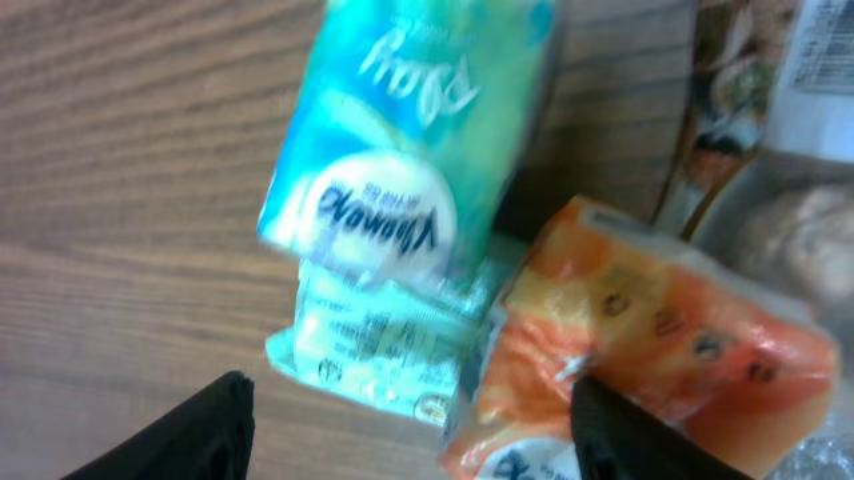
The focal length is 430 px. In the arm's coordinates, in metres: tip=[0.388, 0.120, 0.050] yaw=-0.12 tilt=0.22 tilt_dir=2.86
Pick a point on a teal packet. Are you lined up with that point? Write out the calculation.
Teal packet: at (375, 346)
Where the gripper would land: (448, 315)
Offset right in the picture ≈ -0.023 m
Offset up in the picture ≈ -0.013 m
Picture right, in the arm's axes = (cos(yaw), sin(yaw)) = (cos(-0.12), sin(-0.12)) = (0.993, -0.120)
Picture up, in the arm's axes = (-sin(yaw), cos(yaw)) = (0.120, 0.993)
Move = offset right × picture right + offset up × picture up = -0.023 × (0.993, -0.120) + (-0.013) × (0.120, 0.993) = (-0.024, -0.010) m
New position = tip + move = (0.388, 0.120) + (-0.024, -0.010) = (0.364, 0.110) m
Length of the move = √((-0.024)² + (-0.010)²) = 0.026 m
Lined up (within 0.02 m)? 0.026 ≥ 0.02, so no
